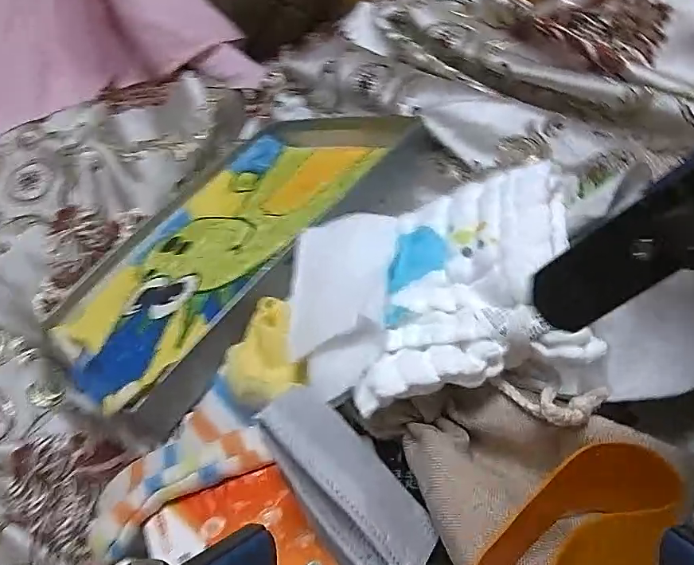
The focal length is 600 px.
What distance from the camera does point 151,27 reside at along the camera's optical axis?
2.573 feet

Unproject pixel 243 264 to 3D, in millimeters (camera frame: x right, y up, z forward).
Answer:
(-93, 17, 530)

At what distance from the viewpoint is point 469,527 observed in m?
0.21

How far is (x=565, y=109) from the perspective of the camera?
470 millimetres

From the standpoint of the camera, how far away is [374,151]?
59.2 cm

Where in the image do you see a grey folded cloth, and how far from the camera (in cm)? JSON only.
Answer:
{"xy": [342, 467], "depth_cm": 22.3}

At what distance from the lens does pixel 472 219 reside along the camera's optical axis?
0.899 ft

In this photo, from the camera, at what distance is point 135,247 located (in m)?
0.62

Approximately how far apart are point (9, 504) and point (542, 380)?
0.40 meters

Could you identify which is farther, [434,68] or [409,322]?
[434,68]

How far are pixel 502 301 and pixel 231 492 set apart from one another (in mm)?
157

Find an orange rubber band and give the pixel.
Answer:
[571,516]

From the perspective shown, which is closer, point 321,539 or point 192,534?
point 321,539

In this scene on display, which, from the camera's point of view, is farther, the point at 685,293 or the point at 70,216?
the point at 70,216

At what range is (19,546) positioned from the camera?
0.32 meters

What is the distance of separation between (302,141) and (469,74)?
0.21 meters

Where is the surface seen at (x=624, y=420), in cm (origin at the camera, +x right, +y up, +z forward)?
(11.9, -5.8, 23.2)

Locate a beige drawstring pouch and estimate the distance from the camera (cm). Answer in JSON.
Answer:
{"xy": [484, 467], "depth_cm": 22.9}

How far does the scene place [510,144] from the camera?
47.5 cm

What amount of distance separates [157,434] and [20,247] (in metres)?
0.34
